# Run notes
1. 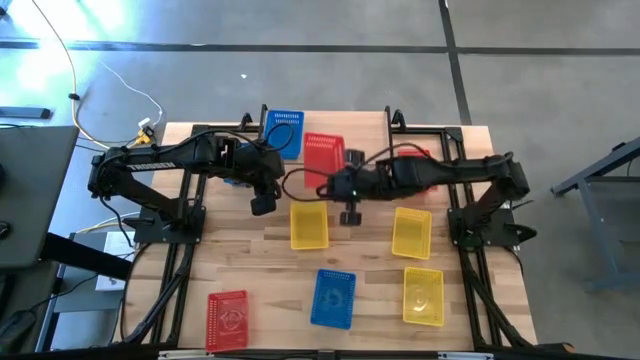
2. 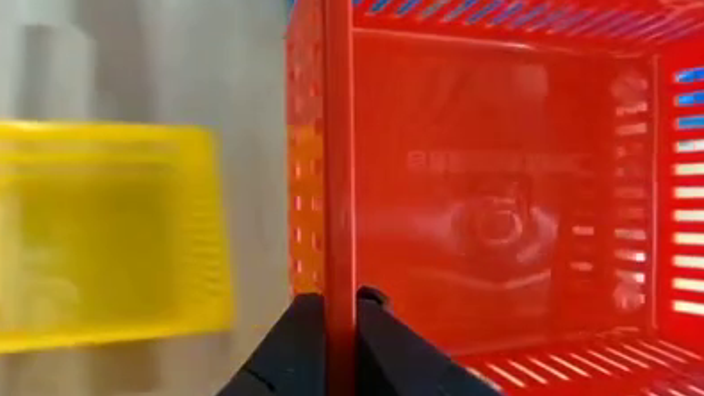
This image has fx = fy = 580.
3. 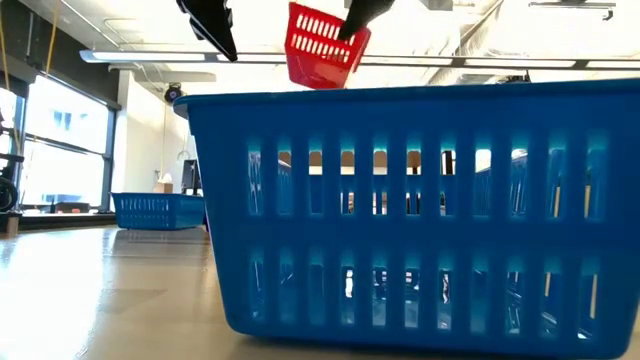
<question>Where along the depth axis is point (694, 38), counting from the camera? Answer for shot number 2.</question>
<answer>24.9 centimetres.</answer>
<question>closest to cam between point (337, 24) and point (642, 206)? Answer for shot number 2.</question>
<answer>Point (337, 24).</answer>
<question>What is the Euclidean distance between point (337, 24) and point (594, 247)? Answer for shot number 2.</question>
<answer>18.7 centimetres.</answer>
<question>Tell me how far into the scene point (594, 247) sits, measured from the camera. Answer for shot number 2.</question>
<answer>24.8 centimetres.</answer>
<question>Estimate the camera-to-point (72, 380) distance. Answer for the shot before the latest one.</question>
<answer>29.9 centimetres.</answer>
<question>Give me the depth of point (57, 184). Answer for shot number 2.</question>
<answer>32.6 centimetres.</answer>
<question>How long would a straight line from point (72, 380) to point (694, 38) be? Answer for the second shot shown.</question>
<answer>33.6 centimetres.</answer>
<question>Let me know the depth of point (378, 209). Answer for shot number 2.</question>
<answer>20.8 centimetres.</answer>
